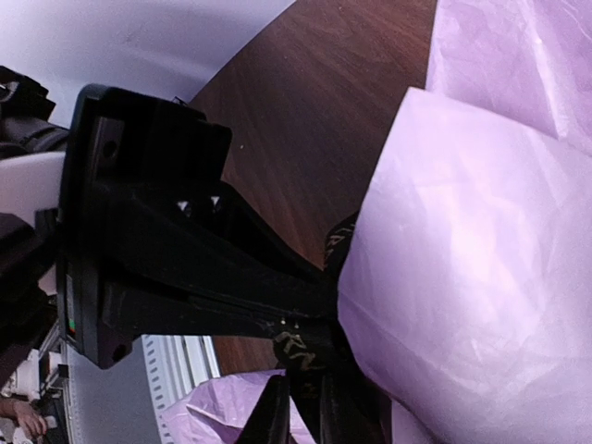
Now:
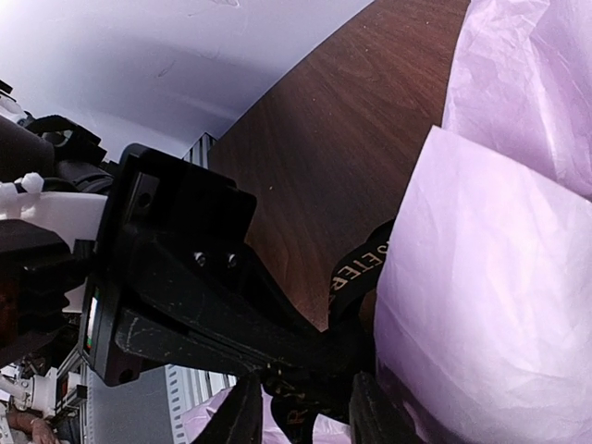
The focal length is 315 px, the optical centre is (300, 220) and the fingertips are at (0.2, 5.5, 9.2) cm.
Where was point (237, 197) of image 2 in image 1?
[210, 132]
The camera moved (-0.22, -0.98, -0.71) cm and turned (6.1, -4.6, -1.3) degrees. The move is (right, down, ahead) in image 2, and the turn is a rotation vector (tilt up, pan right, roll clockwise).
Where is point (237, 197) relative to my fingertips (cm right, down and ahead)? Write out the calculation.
Match in image 1: (210, 132)
Lens distortion: too large to triangulate
Depth by eye ~ 14.4 cm
Right of the camera = (x - centre x) * depth / focal length = (237 - 300) * 14.4 / 315 = -2.9 cm
Down from the camera = (y - centre y) * depth / focal length = (197 - 220) * 14.4 / 315 = -1.1 cm
From the fingertips = (right, down, depth) - fingertips = (-2.9, -1.1, 14.4) - (0.2, 5.5, 9.2) = (-3.1, -6.6, 5.2) cm
Between the fingers? no
